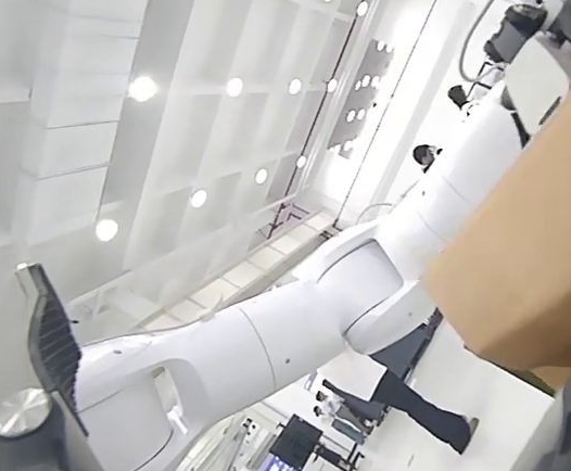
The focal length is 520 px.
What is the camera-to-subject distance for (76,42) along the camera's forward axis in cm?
402.0

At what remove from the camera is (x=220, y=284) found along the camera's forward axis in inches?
261.07

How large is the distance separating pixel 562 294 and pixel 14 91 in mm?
4616

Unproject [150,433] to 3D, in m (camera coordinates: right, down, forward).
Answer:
(-0.108, 0.156, 0.421)

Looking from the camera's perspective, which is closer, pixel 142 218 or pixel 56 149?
pixel 56 149

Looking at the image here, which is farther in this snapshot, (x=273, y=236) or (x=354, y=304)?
(x=273, y=236)

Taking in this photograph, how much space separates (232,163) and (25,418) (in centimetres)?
599.2

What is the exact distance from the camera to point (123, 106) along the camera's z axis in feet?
15.188

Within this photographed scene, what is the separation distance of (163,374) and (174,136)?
4.926m

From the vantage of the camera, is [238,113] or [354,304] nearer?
[354,304]

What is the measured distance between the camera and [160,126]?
192.08 inches

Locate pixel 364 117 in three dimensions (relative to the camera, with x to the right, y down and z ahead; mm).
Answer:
(990, -1560, 6664)

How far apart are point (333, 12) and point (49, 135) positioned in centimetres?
365.4

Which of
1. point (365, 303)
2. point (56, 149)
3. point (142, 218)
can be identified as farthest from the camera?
point (142, 218)

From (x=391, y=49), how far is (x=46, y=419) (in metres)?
6.936

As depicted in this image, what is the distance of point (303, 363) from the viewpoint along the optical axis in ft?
1.531

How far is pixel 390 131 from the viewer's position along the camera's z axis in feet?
21.044

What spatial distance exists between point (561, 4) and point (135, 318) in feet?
19.385

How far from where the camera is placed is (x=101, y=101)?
4397 millimetres

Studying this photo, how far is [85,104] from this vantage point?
14.137 feet

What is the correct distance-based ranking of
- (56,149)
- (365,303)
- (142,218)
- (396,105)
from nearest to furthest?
1. (365,303)
2. (56,149)
3. (142,218)
4. (396,105)

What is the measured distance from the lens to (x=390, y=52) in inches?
253.66

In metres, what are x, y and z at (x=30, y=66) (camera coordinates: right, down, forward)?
(-1.961, -1.306, 4.084)
